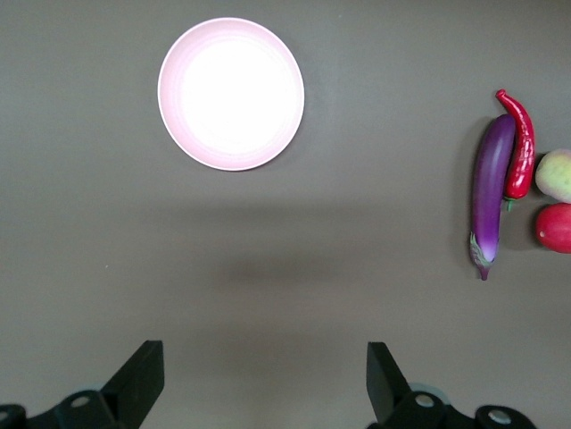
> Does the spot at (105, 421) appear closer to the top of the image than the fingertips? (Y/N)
N
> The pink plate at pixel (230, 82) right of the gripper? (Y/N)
N
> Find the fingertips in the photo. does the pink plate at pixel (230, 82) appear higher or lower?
higher
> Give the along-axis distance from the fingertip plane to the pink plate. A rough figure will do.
approx. 33 centimeters
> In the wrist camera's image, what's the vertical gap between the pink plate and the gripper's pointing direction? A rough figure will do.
22 centimeters up
